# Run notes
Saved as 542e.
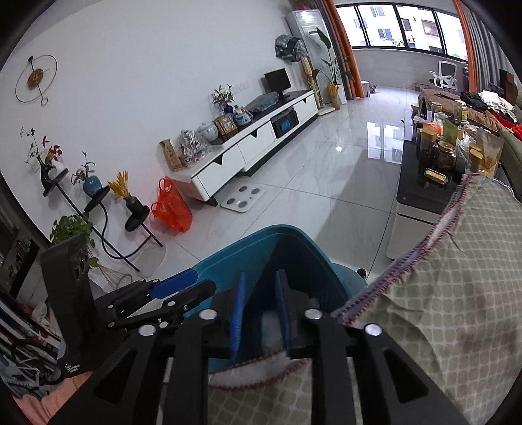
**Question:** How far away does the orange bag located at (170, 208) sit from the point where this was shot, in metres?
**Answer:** 1.40

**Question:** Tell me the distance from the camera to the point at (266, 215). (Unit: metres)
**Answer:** 1.34

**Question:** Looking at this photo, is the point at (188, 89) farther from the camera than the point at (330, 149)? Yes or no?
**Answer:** no

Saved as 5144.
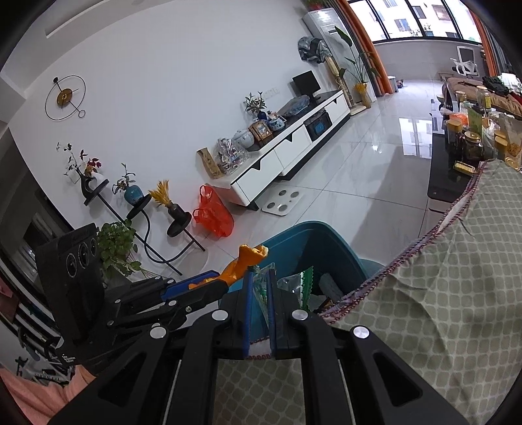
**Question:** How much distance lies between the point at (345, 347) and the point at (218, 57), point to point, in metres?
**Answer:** 2.16

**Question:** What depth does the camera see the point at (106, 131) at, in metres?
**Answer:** 1.04

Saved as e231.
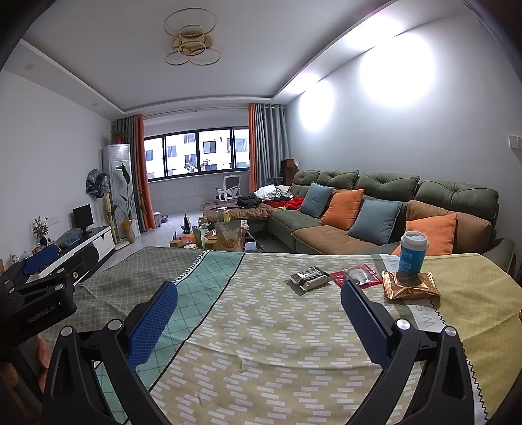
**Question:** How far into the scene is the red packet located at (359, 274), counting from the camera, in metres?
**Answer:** 0.32

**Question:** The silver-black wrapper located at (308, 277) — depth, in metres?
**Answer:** 0.32

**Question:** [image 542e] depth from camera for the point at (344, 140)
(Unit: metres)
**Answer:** 1.72

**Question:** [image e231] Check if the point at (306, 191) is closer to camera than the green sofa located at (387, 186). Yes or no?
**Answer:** no

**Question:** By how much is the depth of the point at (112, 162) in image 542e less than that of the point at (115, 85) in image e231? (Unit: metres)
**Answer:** 0.56

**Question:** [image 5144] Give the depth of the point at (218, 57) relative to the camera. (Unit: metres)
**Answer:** 1.39

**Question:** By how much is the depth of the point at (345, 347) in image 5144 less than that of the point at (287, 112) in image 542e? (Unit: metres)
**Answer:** 1.78

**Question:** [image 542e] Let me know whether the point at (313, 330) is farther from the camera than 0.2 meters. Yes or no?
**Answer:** no

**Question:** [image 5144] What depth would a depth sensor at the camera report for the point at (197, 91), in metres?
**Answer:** 1.39

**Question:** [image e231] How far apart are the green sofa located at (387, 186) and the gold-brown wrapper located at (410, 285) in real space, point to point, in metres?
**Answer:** 1.45

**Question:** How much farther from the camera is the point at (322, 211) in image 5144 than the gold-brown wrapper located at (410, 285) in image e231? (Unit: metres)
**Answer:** 1.06

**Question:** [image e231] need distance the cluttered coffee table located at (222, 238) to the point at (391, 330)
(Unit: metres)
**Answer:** 1.19

